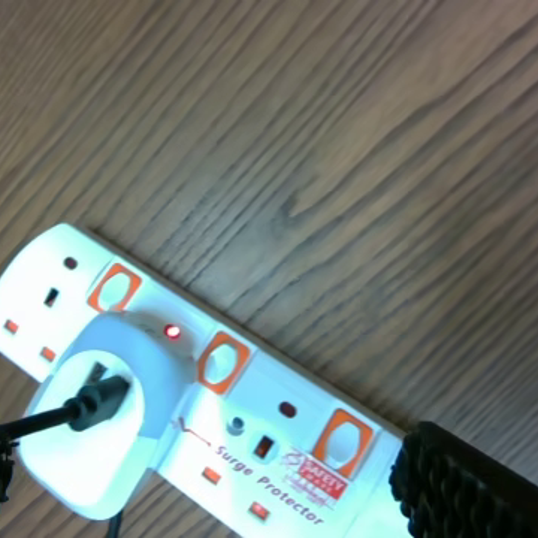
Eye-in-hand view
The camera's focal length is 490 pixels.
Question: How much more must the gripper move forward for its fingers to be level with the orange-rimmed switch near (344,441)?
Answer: Approx. 0.064m

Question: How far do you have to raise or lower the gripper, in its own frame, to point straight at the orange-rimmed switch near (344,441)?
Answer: 0.061m down

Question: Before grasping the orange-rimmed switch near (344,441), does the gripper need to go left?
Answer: No

